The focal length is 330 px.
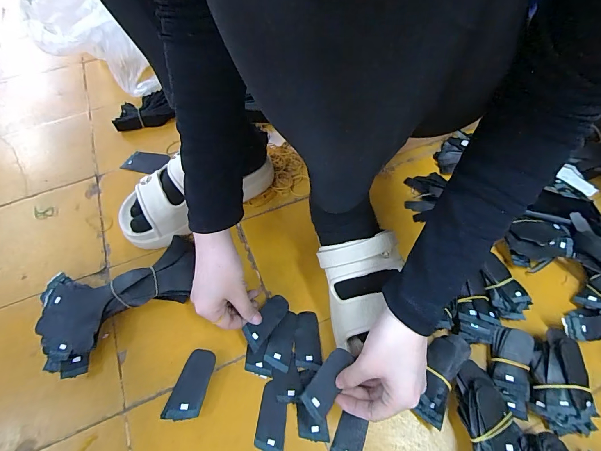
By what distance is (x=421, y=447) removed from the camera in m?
0.357

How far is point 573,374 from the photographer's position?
363 mm

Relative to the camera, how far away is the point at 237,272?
37.5 cm

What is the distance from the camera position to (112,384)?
1.294 ft

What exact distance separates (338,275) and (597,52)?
287mm

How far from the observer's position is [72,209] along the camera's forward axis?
1.774 ft

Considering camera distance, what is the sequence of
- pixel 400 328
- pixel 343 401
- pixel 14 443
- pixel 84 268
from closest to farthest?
pixel 400 328 < pixel 343 401 < pixel 14 443 < pixel 84 268

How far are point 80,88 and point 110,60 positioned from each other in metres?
0.146

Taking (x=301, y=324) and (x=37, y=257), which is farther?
(x=37, y=257)

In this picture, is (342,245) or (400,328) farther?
(342,245)

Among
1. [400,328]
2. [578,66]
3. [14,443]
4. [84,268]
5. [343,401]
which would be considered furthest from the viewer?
[84,268]

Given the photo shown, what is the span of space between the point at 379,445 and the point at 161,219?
390 mm

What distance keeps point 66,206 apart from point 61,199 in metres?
0.021

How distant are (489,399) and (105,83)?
89.6 centimetres

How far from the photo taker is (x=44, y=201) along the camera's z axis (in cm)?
55.0

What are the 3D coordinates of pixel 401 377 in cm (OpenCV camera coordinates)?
(9.0, 13.4, 29.0)

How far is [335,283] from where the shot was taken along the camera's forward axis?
39.4cm

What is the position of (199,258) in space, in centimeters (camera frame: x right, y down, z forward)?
(-11.4, 3.7, 36.9)

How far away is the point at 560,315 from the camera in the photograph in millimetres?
424

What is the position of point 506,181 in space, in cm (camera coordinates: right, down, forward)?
(17.0, -3.6, 27.1)

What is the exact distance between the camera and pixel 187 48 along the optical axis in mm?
315

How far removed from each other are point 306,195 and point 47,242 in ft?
1.347

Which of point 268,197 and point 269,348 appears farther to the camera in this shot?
point 268,197
